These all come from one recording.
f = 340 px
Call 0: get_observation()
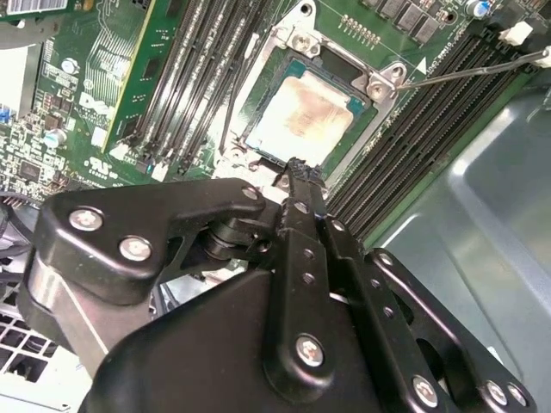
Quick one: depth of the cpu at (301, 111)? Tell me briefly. Roughly 7.1 inches from the viewpoint.
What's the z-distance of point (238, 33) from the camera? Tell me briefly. Looks like 6.5 inches.
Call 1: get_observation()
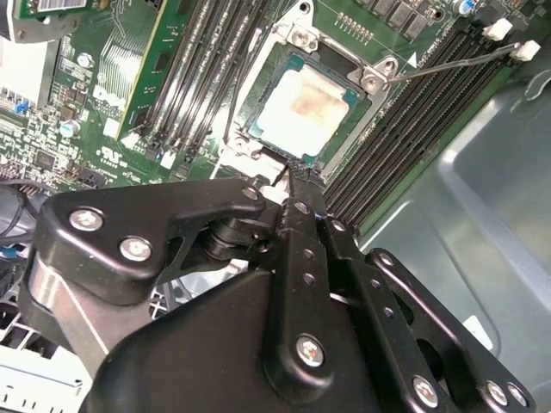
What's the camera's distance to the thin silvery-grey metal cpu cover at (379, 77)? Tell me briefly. Roughly 7.4 inches.
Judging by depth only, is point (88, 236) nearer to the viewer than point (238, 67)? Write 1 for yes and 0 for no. 1
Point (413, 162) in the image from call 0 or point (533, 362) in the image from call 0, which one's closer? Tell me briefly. Closer: point (533, 362) in the image from call 0
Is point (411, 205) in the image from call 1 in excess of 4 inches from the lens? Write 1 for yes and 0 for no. 1
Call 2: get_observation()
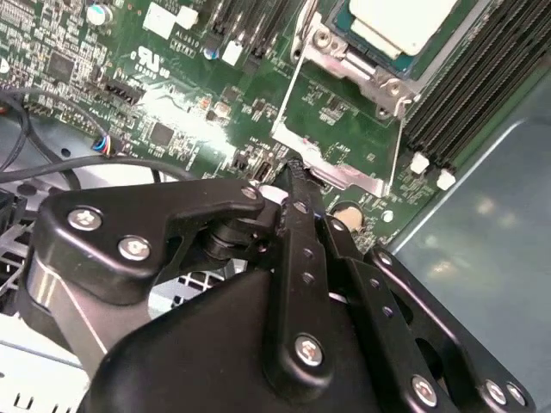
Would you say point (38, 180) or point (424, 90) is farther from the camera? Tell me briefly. Point (38, 180), by depth.
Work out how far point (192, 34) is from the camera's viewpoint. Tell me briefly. About 6.6 inches.
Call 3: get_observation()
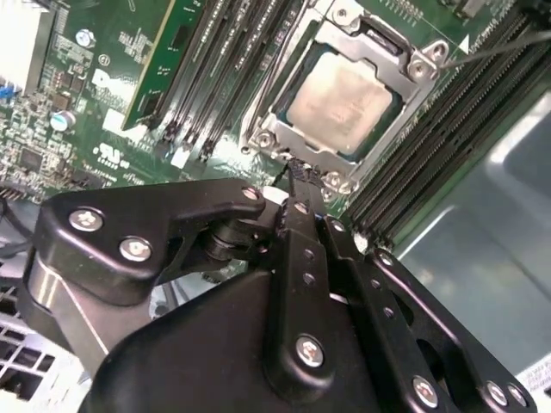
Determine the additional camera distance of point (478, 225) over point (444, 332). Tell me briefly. Estimated 3.3 inches.
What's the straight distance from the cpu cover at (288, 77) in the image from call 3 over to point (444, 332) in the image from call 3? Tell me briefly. 5.1 inches or so.
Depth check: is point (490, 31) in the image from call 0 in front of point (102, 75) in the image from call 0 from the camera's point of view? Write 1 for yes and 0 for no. 1
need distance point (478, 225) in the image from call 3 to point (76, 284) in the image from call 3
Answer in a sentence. It's about 7.3 inches.
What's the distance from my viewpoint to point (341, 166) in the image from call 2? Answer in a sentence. That's 7.9 inches.
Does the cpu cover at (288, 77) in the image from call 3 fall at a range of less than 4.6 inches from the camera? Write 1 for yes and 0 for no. 0
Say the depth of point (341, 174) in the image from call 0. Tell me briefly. Approximately 8.2 inches.
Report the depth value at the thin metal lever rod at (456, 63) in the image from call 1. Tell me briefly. Looks like 7.2 inches.
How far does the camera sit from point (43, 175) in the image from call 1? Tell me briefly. Somewhere near 9.1 inches.
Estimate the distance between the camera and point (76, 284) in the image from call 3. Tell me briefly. Somewhere near 2.6 inches.
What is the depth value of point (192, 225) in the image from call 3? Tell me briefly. Maybe 3.7 inches.
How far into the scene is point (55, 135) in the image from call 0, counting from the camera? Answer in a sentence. I'd estimate 7.6 inches.
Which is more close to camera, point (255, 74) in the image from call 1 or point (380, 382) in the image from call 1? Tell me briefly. Point (380, 382) in the image from call 1.
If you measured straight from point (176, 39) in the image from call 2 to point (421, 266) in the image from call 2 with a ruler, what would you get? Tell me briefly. Straight line: 7.2 inches.
